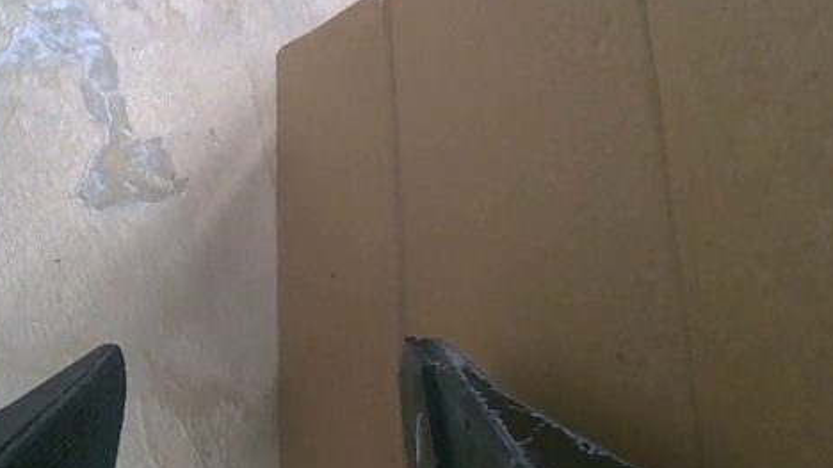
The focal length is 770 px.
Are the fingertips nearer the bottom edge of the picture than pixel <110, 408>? No
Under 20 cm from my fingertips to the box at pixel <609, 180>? Yes
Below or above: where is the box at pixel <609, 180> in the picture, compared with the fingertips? Above
